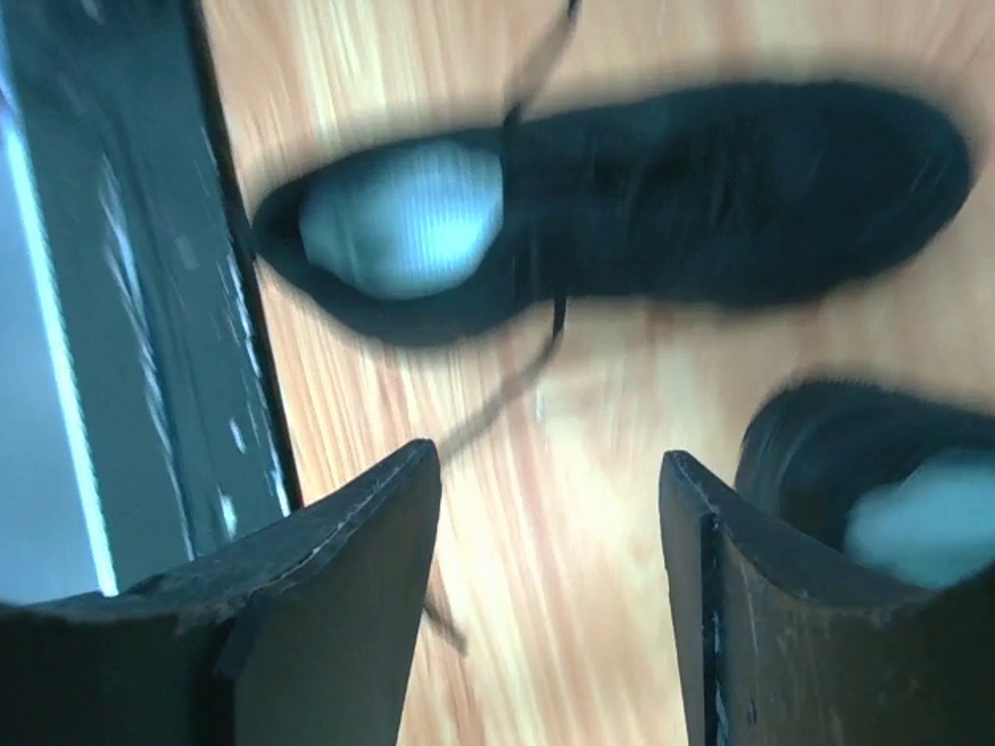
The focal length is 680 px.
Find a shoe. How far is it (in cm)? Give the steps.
Pixel: (741, 194)
Endpoints: (259, 251), (973, 168)
Span in the image = √((973 - 259)² + (251 - 168)²) = 719 px
Actual span ≈ 25.0 cm
Distance from the camera = focal length · actual span / span in the image = 680 · 25.0 / 719 = 23.6 cm
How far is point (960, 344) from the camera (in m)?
0.292
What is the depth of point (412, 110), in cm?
34.4
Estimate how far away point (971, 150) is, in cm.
23.7
